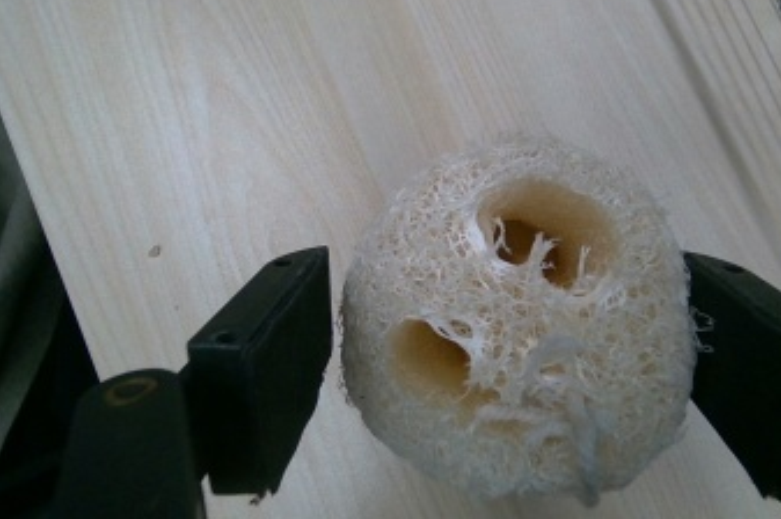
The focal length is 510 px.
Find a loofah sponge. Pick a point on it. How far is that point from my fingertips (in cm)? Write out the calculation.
Where the fingertips would meet: at (488, 270), depth ≈ 11.2 cm
Loofah sponge: at (520, 351), depth ≈ 7.4 cm
Ahead = object depth − fingertip depth = 7.4 − 11.2 = -3.8 cm
Right of the fingertips ≈ 0.2 cm
Down from the fingertips ≈ 1.0 cm
Total distance = √(ahead² + right² + down²) = √((-3.8)² + 0.2² + 1.0²) = 3.9 cm
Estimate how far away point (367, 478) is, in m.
0.157
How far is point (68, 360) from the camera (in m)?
0.241
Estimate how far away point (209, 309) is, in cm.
16.1
